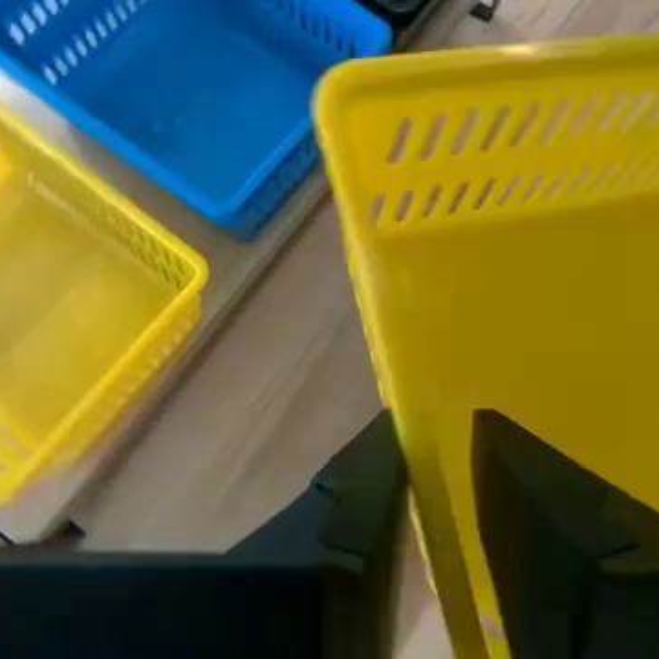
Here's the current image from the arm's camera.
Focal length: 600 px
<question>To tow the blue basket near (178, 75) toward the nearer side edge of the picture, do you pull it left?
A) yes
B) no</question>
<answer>A) yes</answer>
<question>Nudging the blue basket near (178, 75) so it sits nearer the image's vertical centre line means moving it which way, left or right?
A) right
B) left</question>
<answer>A) right</answer>
